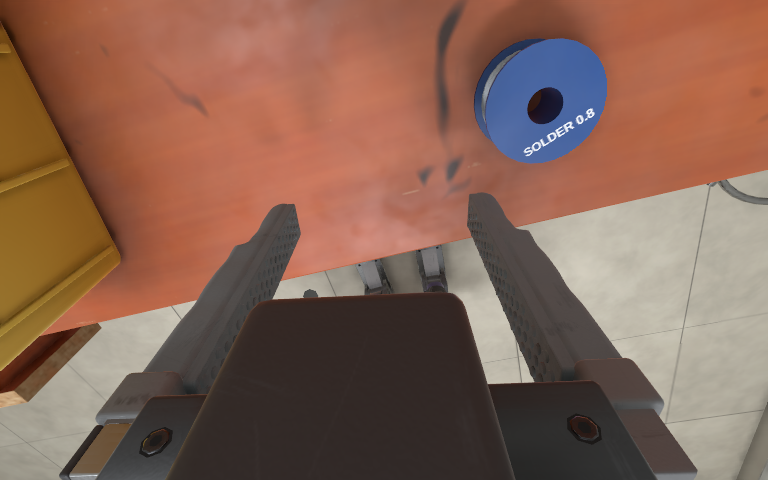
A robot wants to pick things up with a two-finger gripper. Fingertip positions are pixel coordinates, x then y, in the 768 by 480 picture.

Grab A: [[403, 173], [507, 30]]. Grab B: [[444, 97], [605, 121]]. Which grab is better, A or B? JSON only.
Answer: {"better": "B", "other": "finger_hits_object"}

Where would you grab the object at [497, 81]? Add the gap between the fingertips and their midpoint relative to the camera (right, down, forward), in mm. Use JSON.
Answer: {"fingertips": [[492, 166], [575, 17]], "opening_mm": 78, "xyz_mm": [77, -74, 185]}

